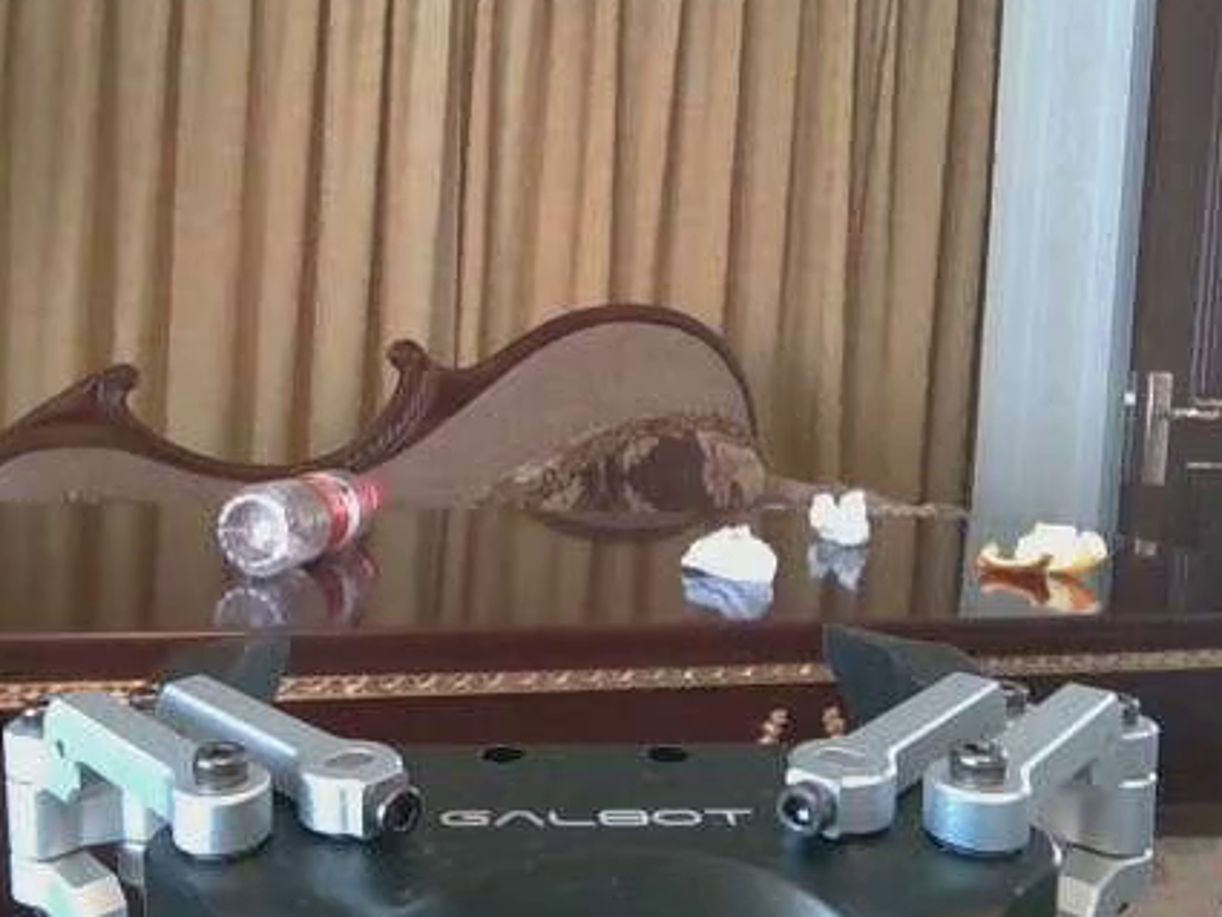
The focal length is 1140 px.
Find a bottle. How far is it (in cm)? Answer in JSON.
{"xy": [277, 527], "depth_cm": 76.9}
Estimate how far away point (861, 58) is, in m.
3.260
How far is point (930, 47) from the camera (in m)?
3.310
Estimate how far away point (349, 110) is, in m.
2.760
